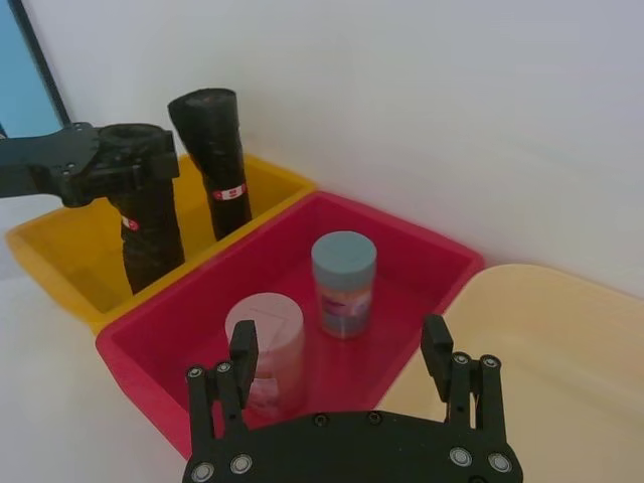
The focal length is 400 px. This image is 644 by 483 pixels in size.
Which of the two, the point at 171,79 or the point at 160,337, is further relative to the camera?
the point at 171,79

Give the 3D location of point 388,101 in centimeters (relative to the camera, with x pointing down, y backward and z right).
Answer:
(-11.2, -31.4, 5.5)

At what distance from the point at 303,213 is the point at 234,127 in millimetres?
100

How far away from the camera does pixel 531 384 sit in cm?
29.5

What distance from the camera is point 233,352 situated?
0.512 feet

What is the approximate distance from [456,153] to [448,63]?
0.065 meters

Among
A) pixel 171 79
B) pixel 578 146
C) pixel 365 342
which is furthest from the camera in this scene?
pixel 171 79

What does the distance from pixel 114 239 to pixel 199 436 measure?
1.182 ft

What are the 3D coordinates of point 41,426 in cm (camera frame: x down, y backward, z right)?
(13.6, -28.9, -20.4)

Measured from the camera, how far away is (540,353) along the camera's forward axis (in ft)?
1.014

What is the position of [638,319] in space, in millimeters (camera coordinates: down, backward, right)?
(51, -257, 209)

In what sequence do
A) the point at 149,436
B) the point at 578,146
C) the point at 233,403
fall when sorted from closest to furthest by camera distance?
the point at 233,403 → the point at 578,146 → the point at 149,436

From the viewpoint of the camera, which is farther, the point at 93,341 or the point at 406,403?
the point at 93,341

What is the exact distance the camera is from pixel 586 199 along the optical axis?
0.262m

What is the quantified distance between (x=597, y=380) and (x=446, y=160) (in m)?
0.197

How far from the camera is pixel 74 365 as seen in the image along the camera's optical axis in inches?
12.68

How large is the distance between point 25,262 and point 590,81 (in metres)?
0.424

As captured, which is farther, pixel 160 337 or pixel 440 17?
pixel 160 337

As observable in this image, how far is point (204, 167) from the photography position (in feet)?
1.172

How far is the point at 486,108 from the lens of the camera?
0.890ft

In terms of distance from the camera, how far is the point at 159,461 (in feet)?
0.865

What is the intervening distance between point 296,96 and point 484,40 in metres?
0.175

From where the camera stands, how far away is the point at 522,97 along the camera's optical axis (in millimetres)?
254
